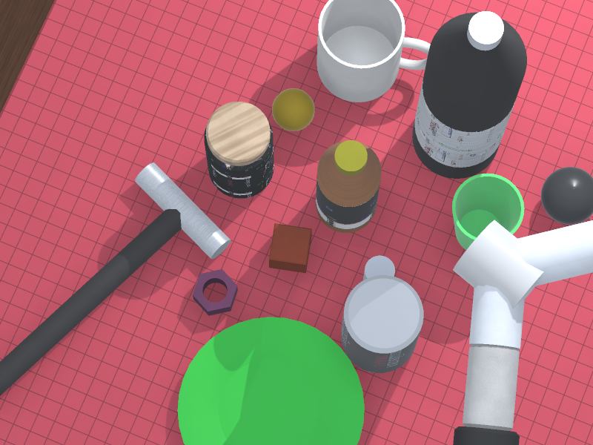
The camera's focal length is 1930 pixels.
Is the nut at <213, 279> out past 5 meters from the camera? Answer: no
i need the depth for the cup at <485, 206>
Use m. Answer: 1.91 meters
How far does the spot at pixel <203, 27> lie from the point of view of this shot, in m? Answer: 1.97 meters
Compared with the spot at pixel <396, 107>, is the spot at pixel <565, 257> closer to the camera? Answer: yes
